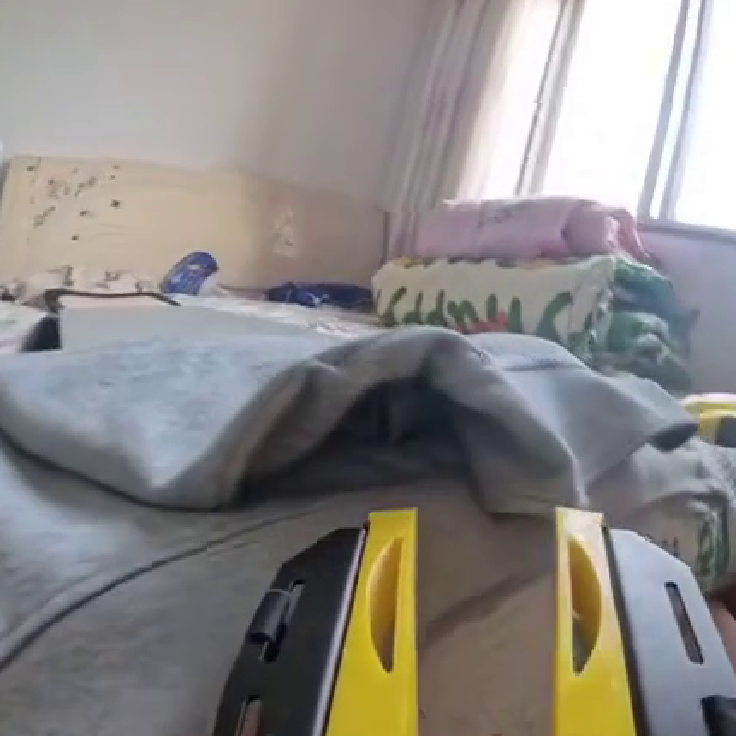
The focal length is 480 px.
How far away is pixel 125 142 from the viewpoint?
2752 mm

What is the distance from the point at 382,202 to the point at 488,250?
1.924 m

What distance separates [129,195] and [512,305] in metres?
2.427

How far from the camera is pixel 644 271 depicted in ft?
5.108

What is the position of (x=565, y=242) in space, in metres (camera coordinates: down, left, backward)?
(-0.498, -0.702, -1.698)

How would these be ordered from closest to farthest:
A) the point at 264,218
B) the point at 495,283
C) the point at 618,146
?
the point at 495,283
the point at 618,146
the point at 264,218

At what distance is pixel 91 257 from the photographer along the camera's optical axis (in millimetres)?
2676

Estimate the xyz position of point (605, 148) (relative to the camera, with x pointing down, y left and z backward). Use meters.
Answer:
(-1.397, -1.300, -2.570)

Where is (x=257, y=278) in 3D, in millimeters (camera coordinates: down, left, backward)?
(-609, 740, -3271)

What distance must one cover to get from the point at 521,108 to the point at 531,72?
281mm

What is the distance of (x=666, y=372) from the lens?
1.640 meters

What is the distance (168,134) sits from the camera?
9.462ft

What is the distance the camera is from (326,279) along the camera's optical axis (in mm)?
3536

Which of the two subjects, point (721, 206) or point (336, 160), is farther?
point (336, 160)

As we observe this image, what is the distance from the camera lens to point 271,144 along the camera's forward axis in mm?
3238

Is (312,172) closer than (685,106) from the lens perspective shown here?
No

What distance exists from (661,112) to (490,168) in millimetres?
1051

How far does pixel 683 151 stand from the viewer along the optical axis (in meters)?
2.128

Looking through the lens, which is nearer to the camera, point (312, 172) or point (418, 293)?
point (418, 293)

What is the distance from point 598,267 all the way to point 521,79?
1.996 metres

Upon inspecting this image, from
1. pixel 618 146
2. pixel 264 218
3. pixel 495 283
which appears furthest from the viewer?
pixel 264 218

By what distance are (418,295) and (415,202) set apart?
139.5 centimetres

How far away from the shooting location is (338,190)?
138.82 inches
